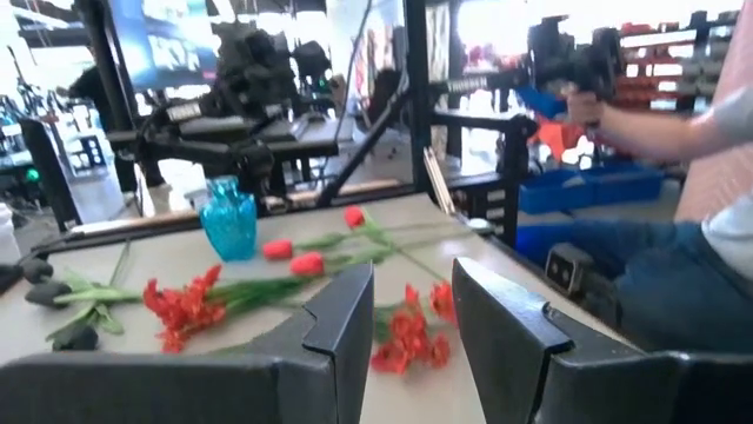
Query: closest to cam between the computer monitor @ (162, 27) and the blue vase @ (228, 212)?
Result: The blue vase
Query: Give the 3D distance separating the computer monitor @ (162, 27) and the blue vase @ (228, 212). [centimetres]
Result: About 104.1 cm
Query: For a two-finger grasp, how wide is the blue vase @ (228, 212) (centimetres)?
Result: About 7.9 cm
